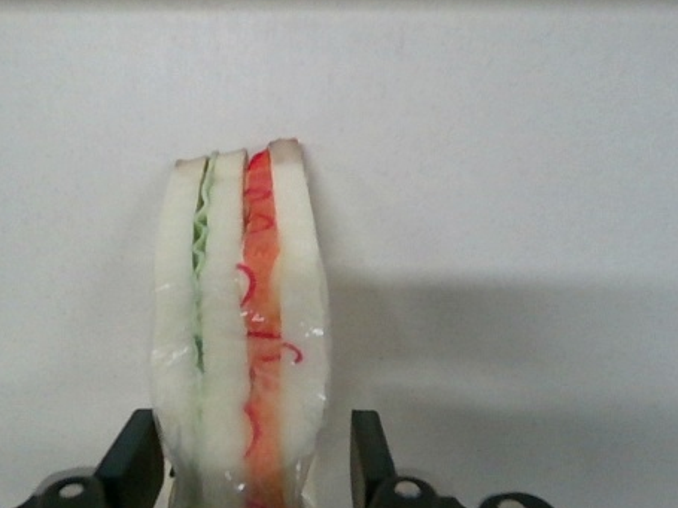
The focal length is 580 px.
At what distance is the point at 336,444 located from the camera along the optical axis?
22.5 cm

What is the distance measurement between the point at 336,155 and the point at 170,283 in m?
0.087

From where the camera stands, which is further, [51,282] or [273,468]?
[51,282]

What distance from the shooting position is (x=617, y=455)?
0.745ft

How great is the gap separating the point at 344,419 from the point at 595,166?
0.432ft

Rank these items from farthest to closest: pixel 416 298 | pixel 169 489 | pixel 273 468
1. pixel 416 298
2. pixel 169 489
3. pixel 273 468

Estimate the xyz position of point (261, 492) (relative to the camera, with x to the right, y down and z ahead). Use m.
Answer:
(-0.019, 0.058, 0.139)

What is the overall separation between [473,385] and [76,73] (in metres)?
0.188

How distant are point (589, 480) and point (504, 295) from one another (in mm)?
80

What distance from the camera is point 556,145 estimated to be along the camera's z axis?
21.2 cm

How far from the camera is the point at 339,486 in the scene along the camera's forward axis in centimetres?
22.7

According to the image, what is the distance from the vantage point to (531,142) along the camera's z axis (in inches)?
8.35

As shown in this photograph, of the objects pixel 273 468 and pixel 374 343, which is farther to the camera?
pixel 374 343

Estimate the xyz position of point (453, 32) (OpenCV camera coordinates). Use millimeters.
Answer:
(40, -79, 207)

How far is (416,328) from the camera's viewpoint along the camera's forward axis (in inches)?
8.66

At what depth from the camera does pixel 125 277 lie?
0.215 m

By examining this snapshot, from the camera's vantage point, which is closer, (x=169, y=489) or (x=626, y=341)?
(x=169, y=489)

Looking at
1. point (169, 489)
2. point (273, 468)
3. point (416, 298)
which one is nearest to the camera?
point (273, 468)

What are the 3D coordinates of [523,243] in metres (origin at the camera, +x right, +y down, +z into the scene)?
(0.067, -0.004, 0.217)

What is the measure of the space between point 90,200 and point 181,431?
0.111 metres

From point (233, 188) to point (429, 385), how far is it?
0.363 feet

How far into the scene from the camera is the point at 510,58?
208mm

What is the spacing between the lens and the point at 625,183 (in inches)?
8.44
